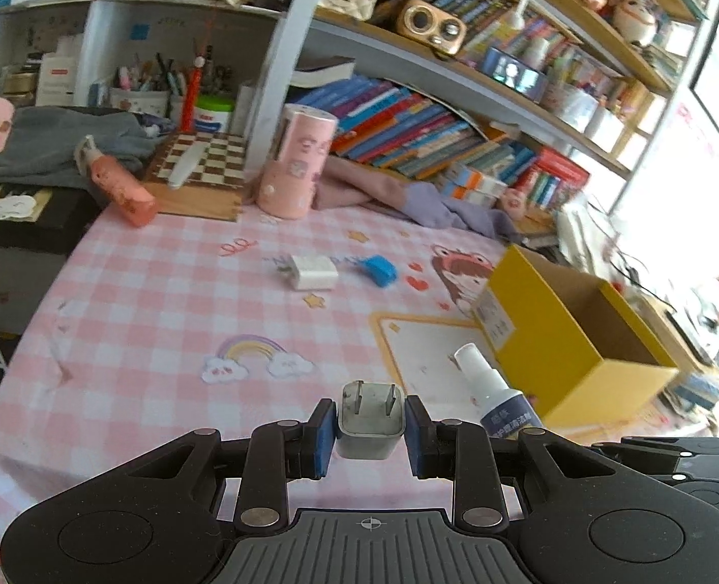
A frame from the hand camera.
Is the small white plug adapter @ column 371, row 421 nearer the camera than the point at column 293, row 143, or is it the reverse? small white plug adapter @ column 371, row 421
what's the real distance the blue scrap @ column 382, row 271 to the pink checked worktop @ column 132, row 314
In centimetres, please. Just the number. 29.9
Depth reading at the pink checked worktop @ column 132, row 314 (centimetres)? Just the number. 30.9
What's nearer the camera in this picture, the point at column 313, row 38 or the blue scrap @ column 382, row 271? blue scrap @ column 382, row 271
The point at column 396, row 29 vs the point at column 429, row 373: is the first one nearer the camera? No
